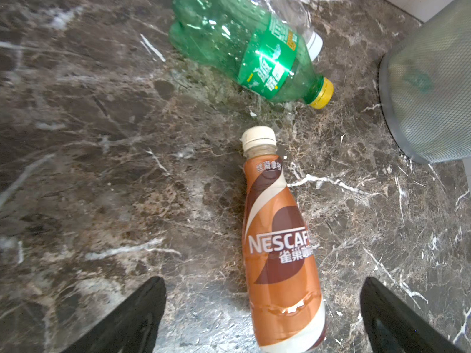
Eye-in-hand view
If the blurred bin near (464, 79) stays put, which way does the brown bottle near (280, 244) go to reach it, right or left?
right
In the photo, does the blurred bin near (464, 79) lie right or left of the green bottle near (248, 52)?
right
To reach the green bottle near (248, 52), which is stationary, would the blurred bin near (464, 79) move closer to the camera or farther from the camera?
closer
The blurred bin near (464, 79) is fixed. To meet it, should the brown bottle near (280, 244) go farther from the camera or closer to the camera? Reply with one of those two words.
farther
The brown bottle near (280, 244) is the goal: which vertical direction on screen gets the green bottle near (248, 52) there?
down
